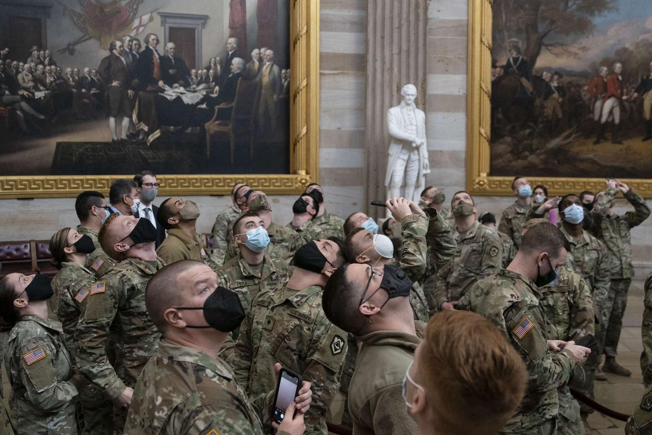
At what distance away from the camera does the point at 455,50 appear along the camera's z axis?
12580mm

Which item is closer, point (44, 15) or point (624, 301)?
point (624, 301)

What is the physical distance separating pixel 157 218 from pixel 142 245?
123 inches

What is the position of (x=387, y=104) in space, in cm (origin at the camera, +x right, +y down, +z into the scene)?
(102, -185, 1216)

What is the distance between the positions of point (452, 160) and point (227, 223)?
5316 mm

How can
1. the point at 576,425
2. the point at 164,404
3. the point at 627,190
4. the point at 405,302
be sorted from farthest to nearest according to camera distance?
the point at 627,190 > the point at 576,425 > the point at 405,302 > the point at 164,404

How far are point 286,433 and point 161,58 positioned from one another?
397 inches

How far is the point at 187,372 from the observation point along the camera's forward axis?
7.89 feet

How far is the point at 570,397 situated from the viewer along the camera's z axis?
465 cm

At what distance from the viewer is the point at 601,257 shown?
7.77 meters

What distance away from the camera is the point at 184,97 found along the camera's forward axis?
38.8 ft

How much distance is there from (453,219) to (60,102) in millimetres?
6200

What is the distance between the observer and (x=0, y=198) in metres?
10.8

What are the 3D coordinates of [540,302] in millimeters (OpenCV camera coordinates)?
(1316, 518, 4403)

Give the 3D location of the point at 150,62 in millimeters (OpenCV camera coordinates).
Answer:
(-2678, -2358, 11672)

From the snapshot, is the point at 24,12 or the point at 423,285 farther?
the point at 24,12

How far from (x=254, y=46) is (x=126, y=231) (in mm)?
7814

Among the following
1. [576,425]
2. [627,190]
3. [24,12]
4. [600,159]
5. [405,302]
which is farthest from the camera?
[600,159]

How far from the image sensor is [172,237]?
6.32 meters

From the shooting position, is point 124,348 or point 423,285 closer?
point 124,348

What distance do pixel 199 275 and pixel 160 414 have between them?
0.53 meters

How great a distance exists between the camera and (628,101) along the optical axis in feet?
42.1

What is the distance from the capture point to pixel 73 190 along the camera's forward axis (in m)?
11.1
